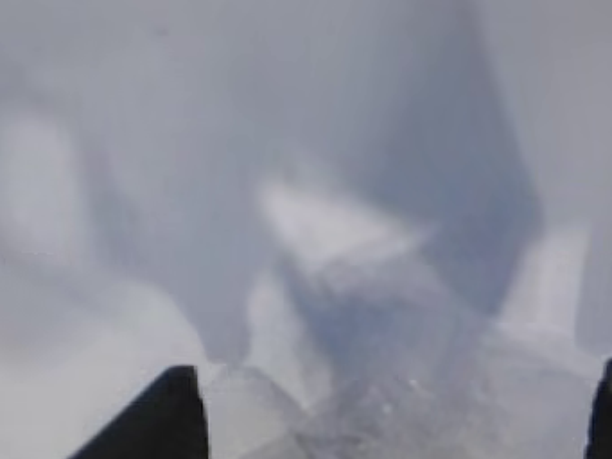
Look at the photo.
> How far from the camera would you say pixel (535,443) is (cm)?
roughly 14.4 cm
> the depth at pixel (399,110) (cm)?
roughly 12.0 cm
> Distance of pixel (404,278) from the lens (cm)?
roughly 13.2 cm
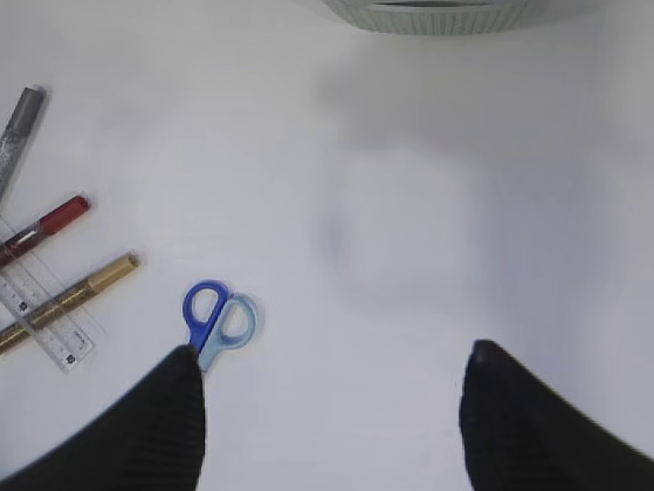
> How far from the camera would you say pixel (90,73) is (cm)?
roughly 40.7 cm
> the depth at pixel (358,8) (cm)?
roughly 30.2 cm
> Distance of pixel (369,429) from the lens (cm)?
roughly 36.9 cm
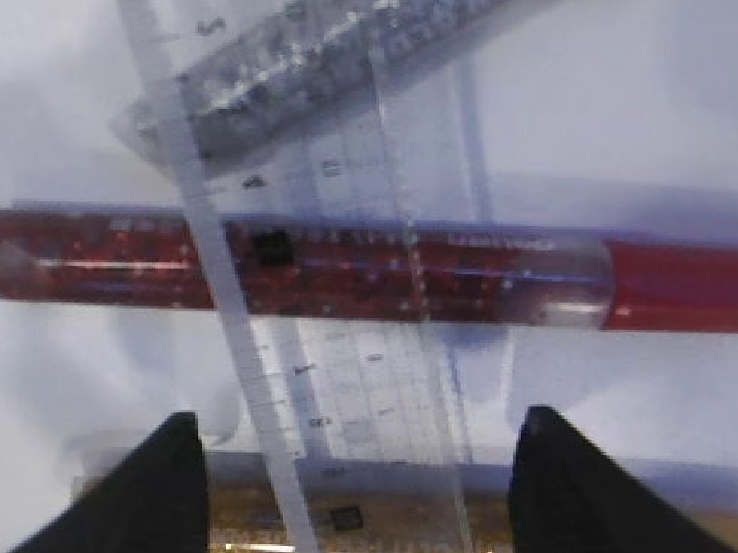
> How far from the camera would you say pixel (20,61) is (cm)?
roughly 10.8 cm
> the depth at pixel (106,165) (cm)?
roughly 11.5 cm
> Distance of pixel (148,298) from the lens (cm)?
roughly 11.1 cm
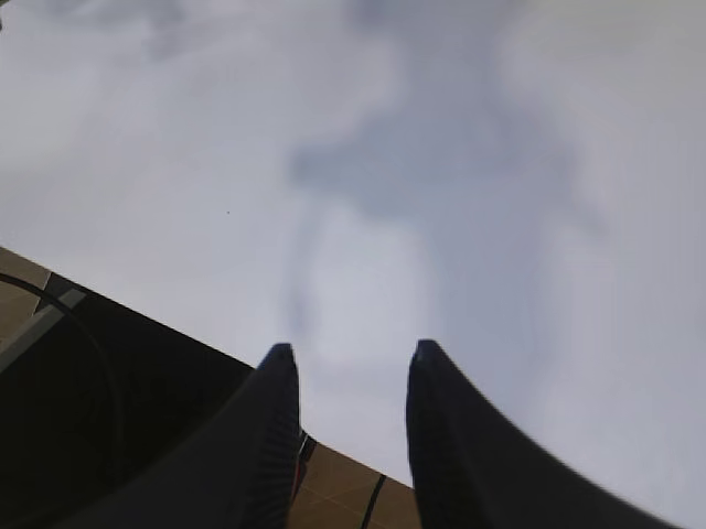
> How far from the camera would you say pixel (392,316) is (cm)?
roughly 33.7 cm
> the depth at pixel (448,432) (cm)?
roughly 8.3 cm
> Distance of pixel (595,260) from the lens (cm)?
roughly 33.3 cm
